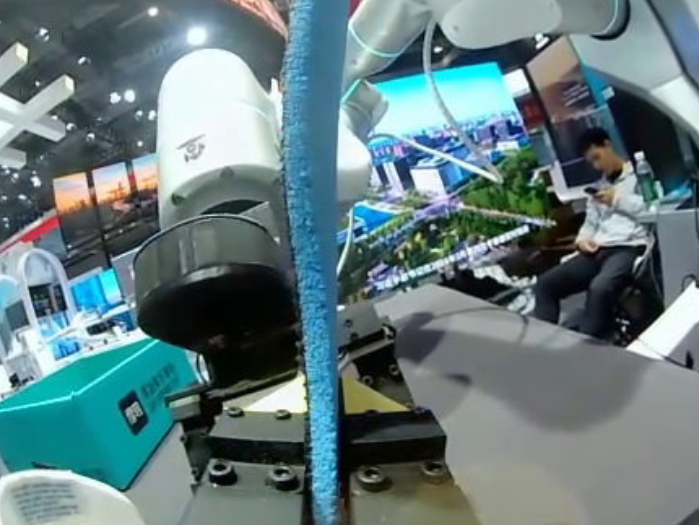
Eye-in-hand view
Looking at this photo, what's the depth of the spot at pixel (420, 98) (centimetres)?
238
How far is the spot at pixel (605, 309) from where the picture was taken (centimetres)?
113
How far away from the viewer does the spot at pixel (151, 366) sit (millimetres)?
496
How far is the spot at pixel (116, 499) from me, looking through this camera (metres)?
0.09
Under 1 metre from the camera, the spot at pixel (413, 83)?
Nope
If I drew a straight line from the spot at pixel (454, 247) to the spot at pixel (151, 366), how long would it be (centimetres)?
225
